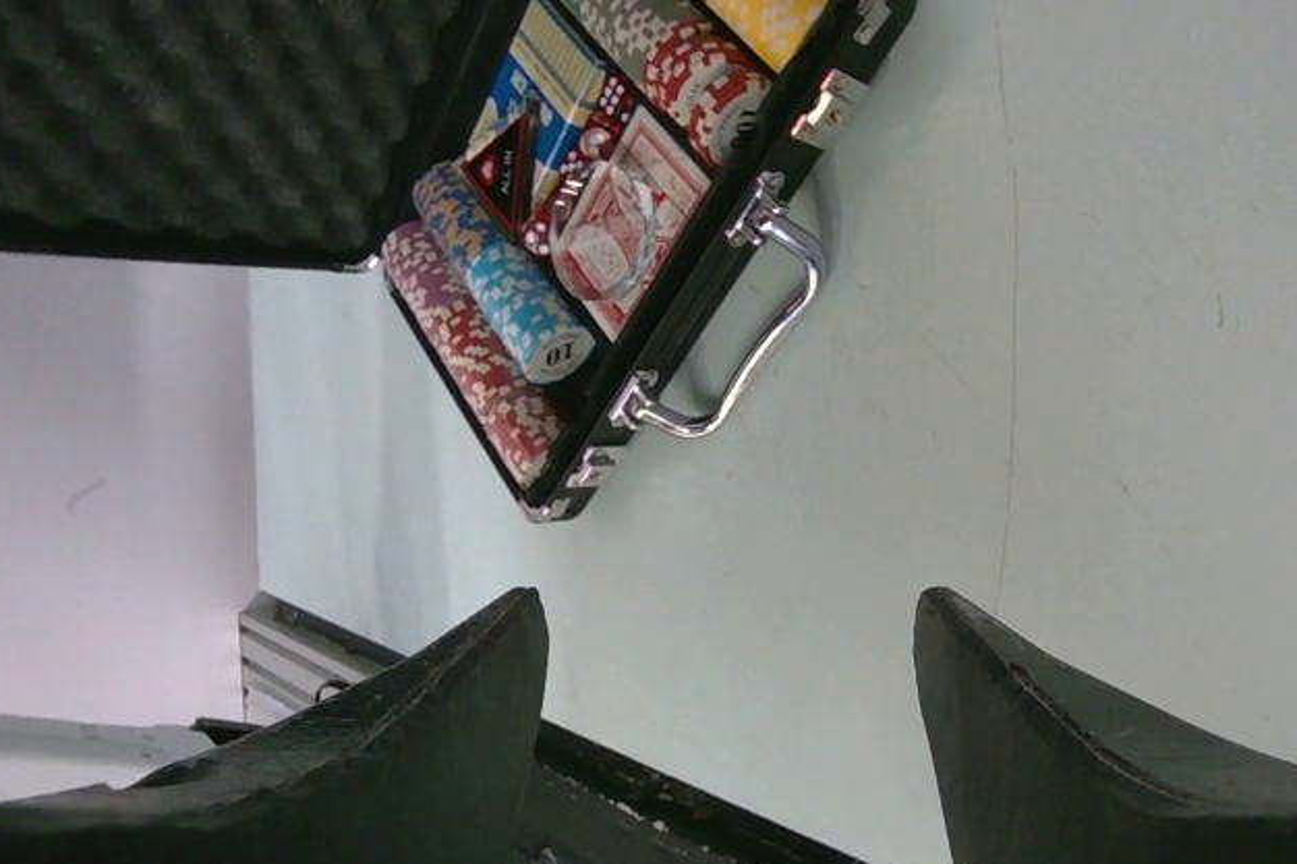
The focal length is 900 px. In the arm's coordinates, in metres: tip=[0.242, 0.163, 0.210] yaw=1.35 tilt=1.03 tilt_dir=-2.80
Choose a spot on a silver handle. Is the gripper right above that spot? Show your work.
Silver handle: pixel (763, 226)
Going straight down, the gripper lands at: (1135, 513)
Error right in the picture ≈ -0.131 m
Error up in the picture ≈ 0.109 m
Picture right, in the arm's axes = (cos(yaw), sin(yaw)) = (cos(1.35), sin(1.35)) = (0.219, 0.976)
Picture up, in the arm's axes = (-sin(yaw), cos(yaw)) = (-0.976, 0.219)
Move = error right * picture right + error up * picture up = -0.131 * (0.219, 0.976) + 0.109 * (-0.976, 0.219) = (-0.135, -0.104) m
New position = tip + move = (0.242, 0.163) + (-0.135, -0.104) = (0.107, 0.059) m
Length of the move = sqrt((-0.135)^2 + (-0.104)^2) = 0.170 m
Lined up (within 0.02 m)? 0.170 >= 0.02, so no
